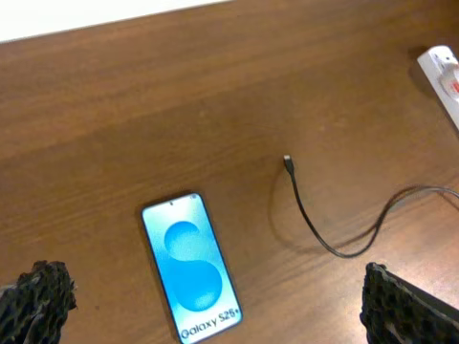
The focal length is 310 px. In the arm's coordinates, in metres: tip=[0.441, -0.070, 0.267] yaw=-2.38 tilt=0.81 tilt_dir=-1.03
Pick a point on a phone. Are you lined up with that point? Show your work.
Phone: pixel (195, 277)
Spot straight below the gripper: (165, 278)
Gap right in the image ≈ 0.033 m
Gap up in the image ≈ 0.001 m
Image right, in the arm's axes = (cos(yaw), sin(yaw)) = (cos(-2.38), sin(-2.38)) = (-0.724, -0.690)
Image up, in the arm's axes = (-sin(yaw), cos(yaw)) = (0.690, -0.724)
Move = gap right × image right + gap up × image up = 0.033 × (-0.724, -0.690) + 0.001 × (0.690, -0.724) = (-0.023, -0.023) m
New position = tip + move = (0.441, -0.070) + (-0.023, -0.023) = (0.418, -0.093) m
Distance to move = √((-0.023)² + (-0.023)²) = 0.033 m
Lined up (within 0.02 m)? 0.033 ≥ 0.02, so no
